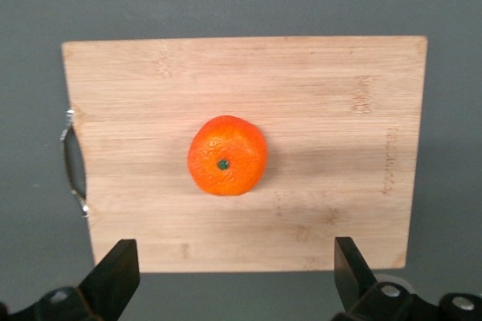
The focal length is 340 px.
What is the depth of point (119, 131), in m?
0.323
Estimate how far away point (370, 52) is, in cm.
30.4
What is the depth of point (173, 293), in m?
0.377
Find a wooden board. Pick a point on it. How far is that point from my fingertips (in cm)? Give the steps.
Where the fingertips would meet: at (237, 260), depth ≈ 16.4 cm
Wooden board: at (334, 102), depth ≈ 31.5 cm
Ahead = object depth - fingertip depth = 31.5 - 16.4 = 15.1 cm
Right of the fingertips ≈ 8.1 cm
Down from the fingertips ≈ -9.0 cm
Distance = √(ahead² + right² + down²) = √(15.1² + 8.1² + (-9.0)²) = 19.4 cm
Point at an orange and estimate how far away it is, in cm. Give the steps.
Pixel: (227, 151)
Edges: (188, 155), (267, 155)
Size in pixels = 267 - 188 = 79 px
Real size ≈ 6.6 cm
Depth = focal length · real size / size in pixels = 340 · 6.6 / 79 = 28.4 cm
